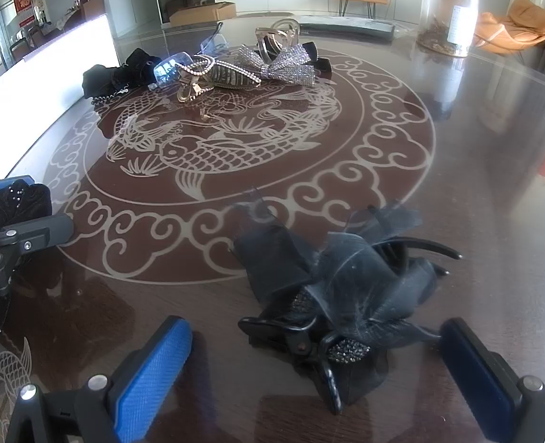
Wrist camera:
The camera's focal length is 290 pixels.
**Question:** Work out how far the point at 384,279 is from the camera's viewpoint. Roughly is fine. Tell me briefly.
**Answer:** It's 90 millimeters away.

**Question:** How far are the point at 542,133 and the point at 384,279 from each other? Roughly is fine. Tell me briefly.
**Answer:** 271 millimeters

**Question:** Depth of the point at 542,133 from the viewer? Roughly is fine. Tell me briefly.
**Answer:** Estimated at 188 millimeters.

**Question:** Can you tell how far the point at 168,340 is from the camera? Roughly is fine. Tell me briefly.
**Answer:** 94 millimeters.

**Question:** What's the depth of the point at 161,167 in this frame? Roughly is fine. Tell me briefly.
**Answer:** Looks like 192 millimeters.

